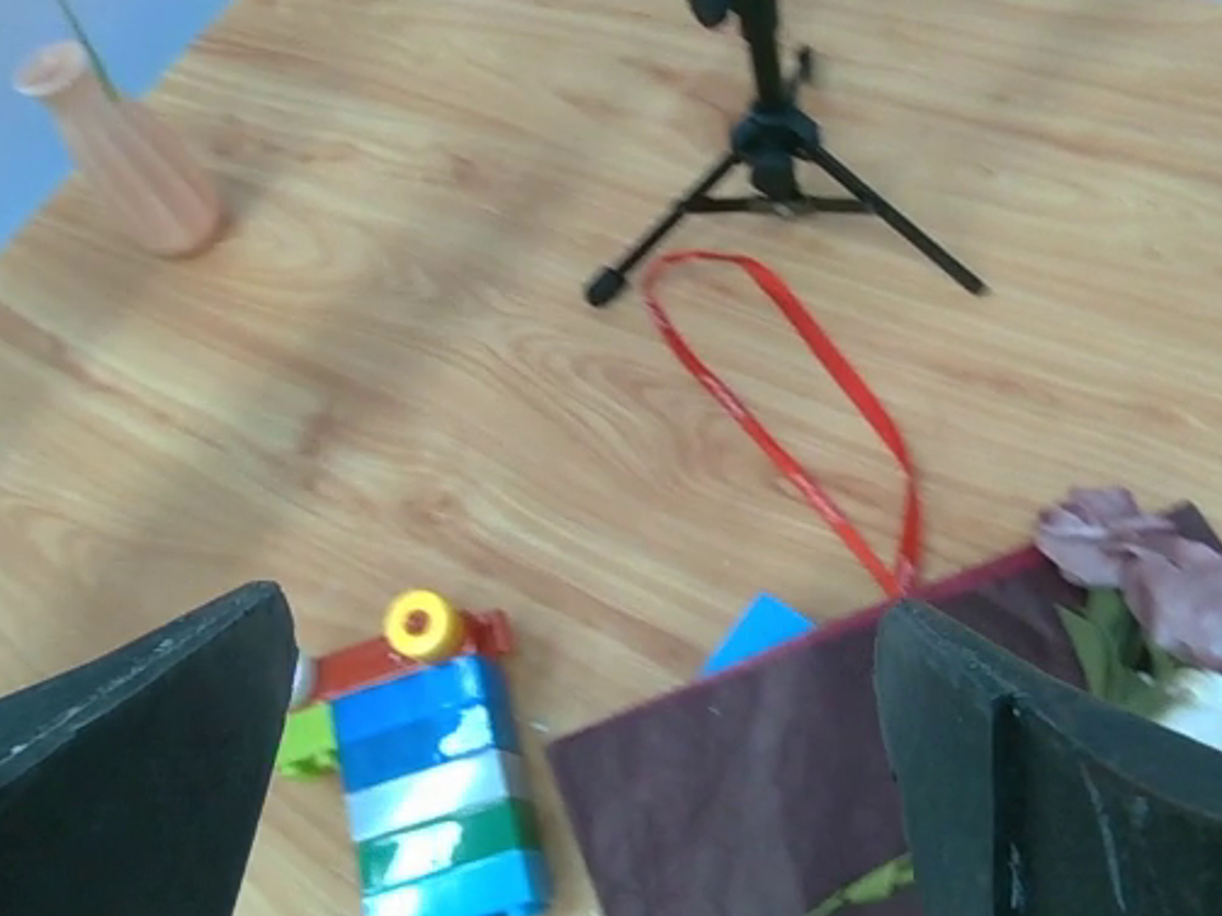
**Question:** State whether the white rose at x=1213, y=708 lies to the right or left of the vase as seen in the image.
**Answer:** Right

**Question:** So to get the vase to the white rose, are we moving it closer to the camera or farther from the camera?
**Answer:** Closer

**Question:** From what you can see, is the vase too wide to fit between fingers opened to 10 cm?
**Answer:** No

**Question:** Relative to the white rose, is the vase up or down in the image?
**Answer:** Up

